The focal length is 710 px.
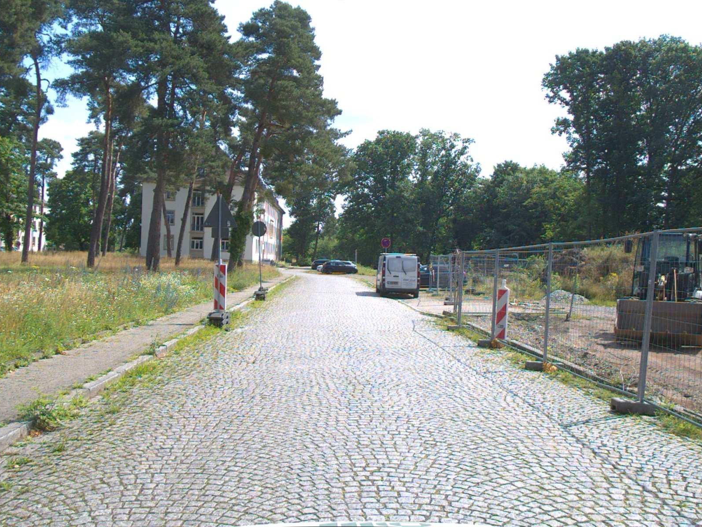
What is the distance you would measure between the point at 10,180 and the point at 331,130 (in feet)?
135

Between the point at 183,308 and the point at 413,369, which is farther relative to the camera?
the point at 183,308

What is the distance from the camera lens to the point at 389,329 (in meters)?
16.9

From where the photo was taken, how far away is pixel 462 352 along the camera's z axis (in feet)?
41.9

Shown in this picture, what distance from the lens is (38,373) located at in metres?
8.76

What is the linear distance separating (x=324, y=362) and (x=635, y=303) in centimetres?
878

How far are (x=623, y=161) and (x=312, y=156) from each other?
1859 inches

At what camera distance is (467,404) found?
7.78 m

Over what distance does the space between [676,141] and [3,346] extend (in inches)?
3217

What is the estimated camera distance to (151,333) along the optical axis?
1375cm

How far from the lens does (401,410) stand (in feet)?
24.1

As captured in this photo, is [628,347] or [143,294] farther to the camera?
[143,294]

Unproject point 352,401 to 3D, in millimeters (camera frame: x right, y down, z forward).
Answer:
(11, 1444, 7791)

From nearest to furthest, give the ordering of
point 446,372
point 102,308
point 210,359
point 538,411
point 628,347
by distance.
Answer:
1. point 538,411
2. point 446,372
3. point 210,359
4. point 102,308
5. point 628,347

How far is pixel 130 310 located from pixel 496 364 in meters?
8.32

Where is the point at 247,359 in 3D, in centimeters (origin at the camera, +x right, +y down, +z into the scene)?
(-162, 145, 1112)

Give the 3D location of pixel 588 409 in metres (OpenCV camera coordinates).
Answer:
(2.62, 1.53, 7.89)

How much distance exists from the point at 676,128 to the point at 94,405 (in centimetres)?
8152

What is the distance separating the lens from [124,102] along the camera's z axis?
43.4m

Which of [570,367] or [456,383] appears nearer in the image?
[456,383]

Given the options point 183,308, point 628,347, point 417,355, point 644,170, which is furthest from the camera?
point 644,170

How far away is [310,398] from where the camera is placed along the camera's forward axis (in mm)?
7951

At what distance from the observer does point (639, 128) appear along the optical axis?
7894 centimetres
